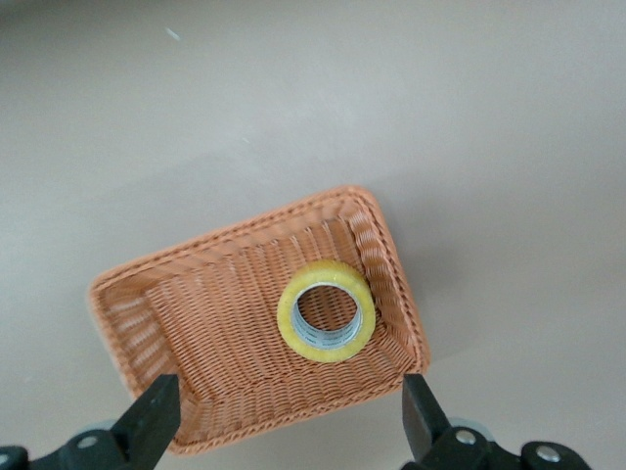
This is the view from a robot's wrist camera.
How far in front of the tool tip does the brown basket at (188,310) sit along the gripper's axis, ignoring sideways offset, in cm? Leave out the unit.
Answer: 31.1
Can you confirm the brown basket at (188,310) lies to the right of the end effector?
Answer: no
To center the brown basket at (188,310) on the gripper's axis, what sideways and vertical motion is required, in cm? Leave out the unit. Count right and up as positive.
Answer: -15.2, -5.6
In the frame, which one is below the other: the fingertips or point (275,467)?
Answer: point (275,467)
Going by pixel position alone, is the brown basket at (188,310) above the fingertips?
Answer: yes
